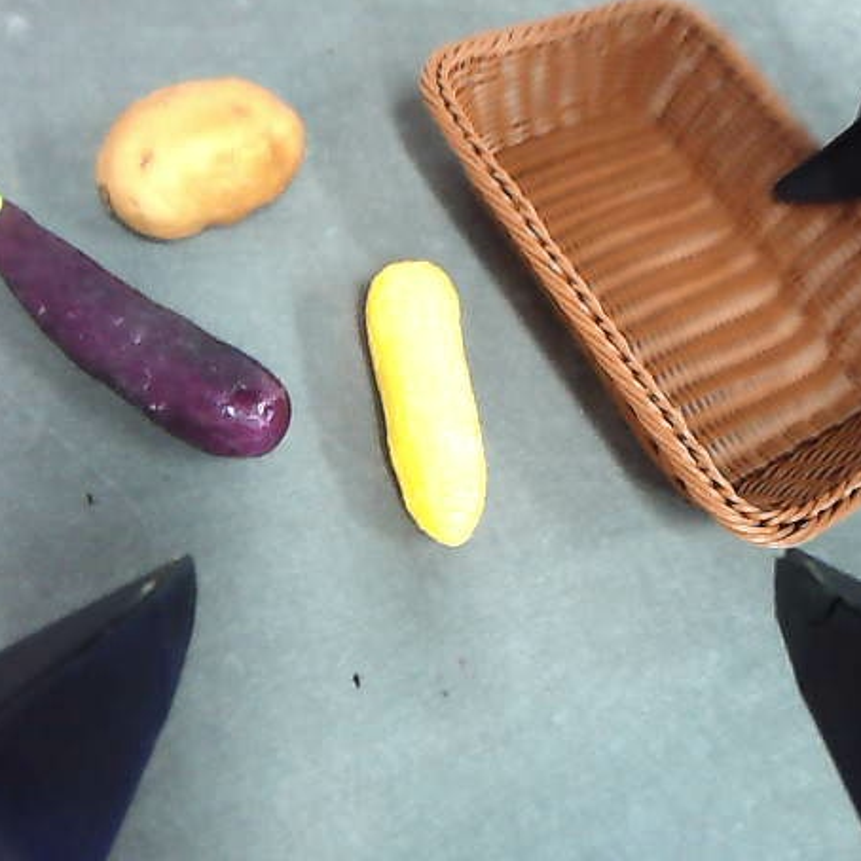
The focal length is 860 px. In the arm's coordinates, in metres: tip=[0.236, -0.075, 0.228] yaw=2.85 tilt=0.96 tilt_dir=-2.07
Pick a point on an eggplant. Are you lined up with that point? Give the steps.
Eggplant: at (124, 330)
Spot straight below the gripper: (315, 801)
Error right in the image ≈ -0.096 m
Error up in the image ≈ 0.158 m
Image right, in the arm's axes = (cos(yaw), sin(yaw)) = (cos(2.85), sin(2.85)) = (-0.958, 0.287)
Image up, in the arm's axes = (-sin(yaw), cos(yaw)) = (-0.287, -0.958)
Move = error right × image right + error up × image up = -0.096 × (-0.958, 0.287) + 0.158 × (-0.287, -0.958) = (0.047, -0.179) m
Target = tip + move = (0.236, -0.075) + (0.047, -0.179) = (0.283, -0.254) m
Length of the move = √(0.047² + (-0.179)²) = 0.185 m
Lined up (within 0.02 m)? 0.185 ≥ 0.02, so no
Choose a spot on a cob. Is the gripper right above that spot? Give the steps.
Cob: at (427, 401)
Spot straight below the gripper: (315, 801)
Error right in the image ≈ 0.025 m
Error up in the image ≈ 0.149 m
Image right, in the arm's axes = (cos(yaw), sin(yaw)) = (cos(2.85), sin(2.85)) = (-0.958, 0.287)
Image up, in the arm's axes = (-sin(yaw), cos(yaw)) = (-0.287, -0.958)
Move = error right × image right + error up × image up = 0.025 × (-0.958, 0.287) + 0.149 × (-0.287, -0.958) = (-0.067, -0.136) m
Target = tip + move = (0.236, -0.075) + (-0.067, -0.136) = (0.169, -0.211) m
Length of the move = √((-0.067)² + (-0.136)²) = 0.152 m
Lined up (within 0.02 m)? 0.152 ≥ 0.02, so no
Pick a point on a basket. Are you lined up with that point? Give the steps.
Basket: at (683, 274)
Spot straight below the gripper: (315, 801)
Error right in the image ≈ 0.175 m
Error up in the image ≈ 0.278 m
Image right, in the arm's axes = (cos(yaw), sin(yaw)) = (cos(2.85), sin(2.85)) = (-0.958, 0.287)
Image up, in the arm's axes = (-sin(yaw), cos(yaw)) = (-0.287, -0.958)
Move = error right × image right + error up × image up = 0.175 × (-0.958, 0.287) + 0.278 × (-0.287, -0.958) = (-0.247, -0.216) m
Target = tip + move = (0.236, -0.075) + (-0.247, -0.216) = (-0.011, -0.291) m
Length of the move = √((-0.247)² + (-0.216)²) = 0.328 m
Lined up (within 0.02 m)? 0.328 ≥ 0.02, so no
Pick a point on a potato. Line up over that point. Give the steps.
Potato: at (200, 158)
Spot straight below the gripper: (315, 801)
Error right in the image ≈ -0.081 m
Error up in the image ≈ 0.240 m
Image right, in the arm's axes = (cos(yaw), sin(yaw)) = (cos(2.85), sin(2.85)) = (-0.958, 0.287)
Image up, in the arm's axes = (-sin(yaw), cos(yaw)) = (-0.287, -0.958)
Move = error right × image right + error up × image up = -0.081 × (-0.958, 0.287) + 0.240 × (-0.287, -0.958) = (0.009, -0.253) m
Target = tip + move = (0.236, -0.075) + (0.009, -0.253) = (0.245, -0.328) m
Length of the move = √(0.009² + (-0.253)²) = 0.253 m
Lined up to begin with (within 0.02 m)? 0.253 ≥ 0.02, so no
